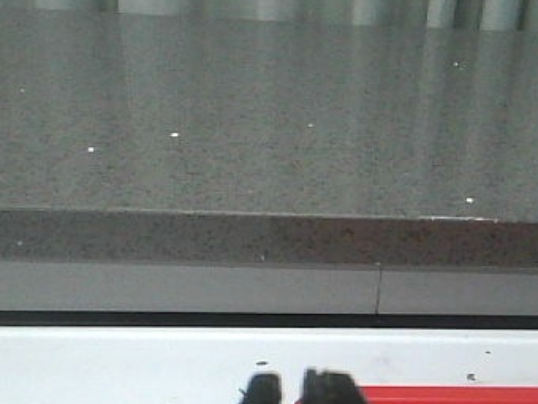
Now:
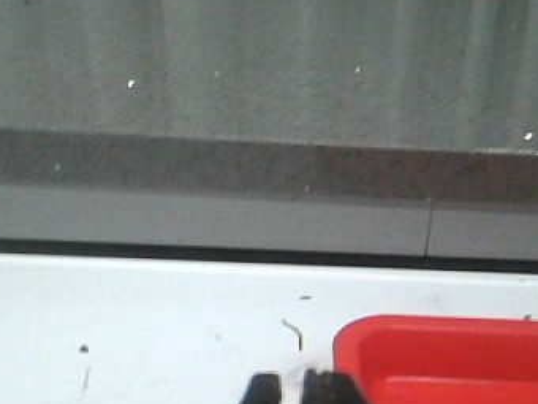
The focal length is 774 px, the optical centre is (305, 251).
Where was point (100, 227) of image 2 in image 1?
[63, 296]
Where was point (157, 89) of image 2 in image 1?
[117, 156]
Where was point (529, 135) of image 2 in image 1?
[471, 199]
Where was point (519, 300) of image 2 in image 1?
[464, 358]
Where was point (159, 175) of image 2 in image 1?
[118, 247]
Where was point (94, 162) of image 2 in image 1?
[55, 237]
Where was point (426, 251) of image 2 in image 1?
[376, 309]
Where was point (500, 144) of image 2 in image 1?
[444, 210]
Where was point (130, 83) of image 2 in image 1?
[91, 149]
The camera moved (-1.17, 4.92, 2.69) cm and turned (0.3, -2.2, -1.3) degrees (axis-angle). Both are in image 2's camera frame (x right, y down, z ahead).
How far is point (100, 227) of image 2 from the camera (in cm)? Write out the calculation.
In image 1: (63, 296)
Lens distortion: small
Without the rotation = (63, 296) rotated by (-0.3, 2.2, 1.3) degrees = (94, 294)
Disparity in y = 294 − 227 = 67 px
Pixels from centre = 294 − 251 = 43 px
Depth = (focal length × move down − pixels from centre × move ahead) ÷ disparity = (774 × 4.92 − 43 × 2.69) ÷ 67 = (3808.08 − 115.67) ÷ 67 = 3692.41 ÷ 67 = 55.1 cm
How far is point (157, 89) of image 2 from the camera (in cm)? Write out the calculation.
In image 1: (117, 156)
Lens distortion: small
Without the rotation = (117, 156) rotated by (-0.3, 2.2, 1.3) degrees = (150, 157)
Disparity in y = 157 − 89 = 68 px
Pixels from centre = 157 − 251 = -94 px
Depth = (focal length × move down − pixels from centre × move ahead) ÷ disparity = (774 × 4.92 − (-94) × 2.69) ÷ 68 = (3808.08 − (-252.86)) ÷ 68 = 4060.94 ÷ 68 = 59.7 cm
